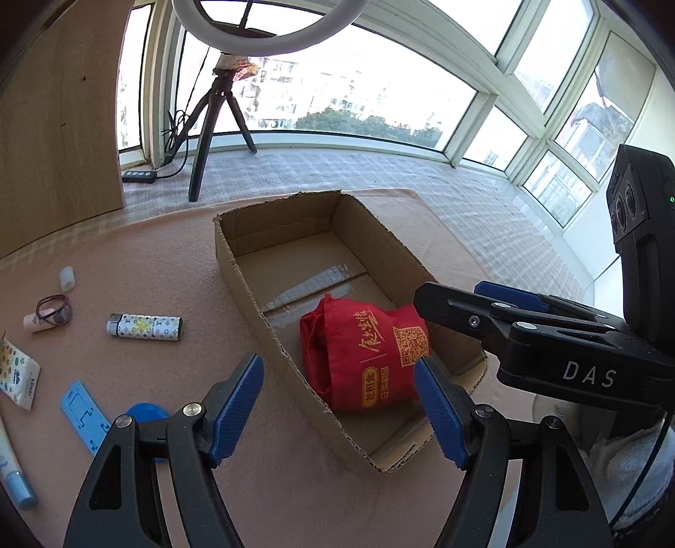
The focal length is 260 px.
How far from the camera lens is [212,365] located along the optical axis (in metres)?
0.203

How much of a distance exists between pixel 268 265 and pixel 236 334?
0.089m

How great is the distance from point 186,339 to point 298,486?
163 millimetres

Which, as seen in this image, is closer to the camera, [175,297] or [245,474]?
[245,474]

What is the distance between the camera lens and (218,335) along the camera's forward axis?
222 millimetres

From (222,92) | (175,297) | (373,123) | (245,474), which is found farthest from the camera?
(373,123)

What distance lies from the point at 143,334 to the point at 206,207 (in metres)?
0.197

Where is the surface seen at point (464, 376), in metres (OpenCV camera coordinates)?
(0.132, 0.094, 0.240)

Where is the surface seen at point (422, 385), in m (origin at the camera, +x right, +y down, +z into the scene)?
(0.034, 0.040, 0.097)

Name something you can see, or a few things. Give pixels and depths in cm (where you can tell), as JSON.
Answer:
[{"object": "blue-capped tube", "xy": [14, 480]}, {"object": "hair tie", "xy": [52, 305]}, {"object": "tissue packet", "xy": [17, 375]}, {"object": "light blue phone stand", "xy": [85, 415]}, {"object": "open cardboard box", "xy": [236, 269], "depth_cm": 19.2}, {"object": "white cap", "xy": [67, 278]}]

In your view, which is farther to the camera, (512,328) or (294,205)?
(294,205)

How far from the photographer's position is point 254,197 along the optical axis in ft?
1.174

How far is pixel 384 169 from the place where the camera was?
568 millimetres

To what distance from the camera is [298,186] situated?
409 millimetres

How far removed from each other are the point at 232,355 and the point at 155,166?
0.376 metres

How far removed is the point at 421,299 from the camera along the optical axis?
12.8 centimetres

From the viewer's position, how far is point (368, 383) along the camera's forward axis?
193 mm

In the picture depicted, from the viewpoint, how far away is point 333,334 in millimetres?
208
